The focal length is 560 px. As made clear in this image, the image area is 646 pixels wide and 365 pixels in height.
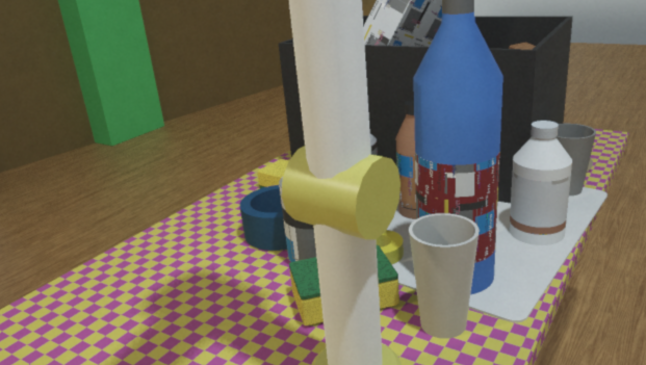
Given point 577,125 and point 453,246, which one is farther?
point 577,125

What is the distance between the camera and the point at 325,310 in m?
0.442

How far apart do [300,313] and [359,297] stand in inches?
7.42

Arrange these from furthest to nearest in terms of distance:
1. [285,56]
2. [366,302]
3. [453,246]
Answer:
[285,56]
[453,246]
[366,302]

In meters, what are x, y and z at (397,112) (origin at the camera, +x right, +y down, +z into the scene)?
(0.113, -0.105, 0.834)

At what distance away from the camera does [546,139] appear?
0.652 m

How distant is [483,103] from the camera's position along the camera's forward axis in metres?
0.523

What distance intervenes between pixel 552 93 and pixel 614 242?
3.791 feet

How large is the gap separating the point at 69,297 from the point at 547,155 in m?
0.592

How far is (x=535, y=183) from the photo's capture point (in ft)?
2.154

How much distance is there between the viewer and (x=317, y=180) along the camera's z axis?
1.280 feet

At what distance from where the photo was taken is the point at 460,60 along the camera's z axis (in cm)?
51.6

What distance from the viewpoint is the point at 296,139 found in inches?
37.55

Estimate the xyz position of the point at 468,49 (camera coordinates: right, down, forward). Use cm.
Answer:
(13.6, -12.5, 51.6)

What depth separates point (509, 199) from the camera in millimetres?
794

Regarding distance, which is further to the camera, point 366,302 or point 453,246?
point 453,246

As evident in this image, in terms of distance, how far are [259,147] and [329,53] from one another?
261.1 cm
